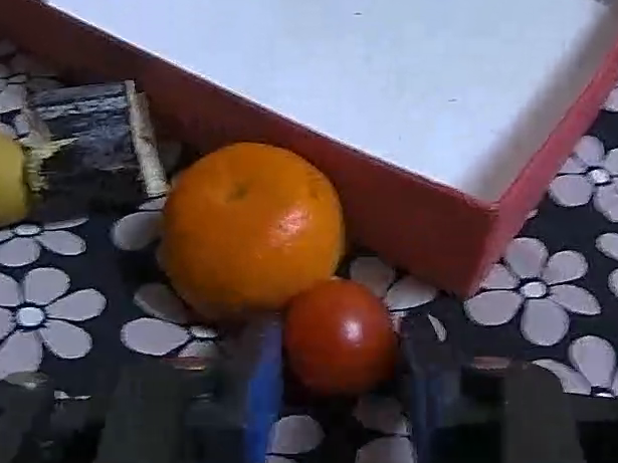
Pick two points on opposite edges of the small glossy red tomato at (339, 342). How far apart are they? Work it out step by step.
Actual span ≈ 2.3 cm
Opposite edges: (316, 285), (361, 394)
Apparent span = √((361 − 316)² + (394 − 285)²) = 118 px
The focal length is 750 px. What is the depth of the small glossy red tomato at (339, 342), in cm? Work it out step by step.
Distance = focal length × actual span / apparent span = 750 × 2.3 / 118 = 14.6 cm
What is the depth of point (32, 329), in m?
0.158
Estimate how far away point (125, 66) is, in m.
0.211
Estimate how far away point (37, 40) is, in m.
0.234
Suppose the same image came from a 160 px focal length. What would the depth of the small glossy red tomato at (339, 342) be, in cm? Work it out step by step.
Distance = focal length × actual span / apparent span = 160 × 2.3 / 118 = 3.1 cm
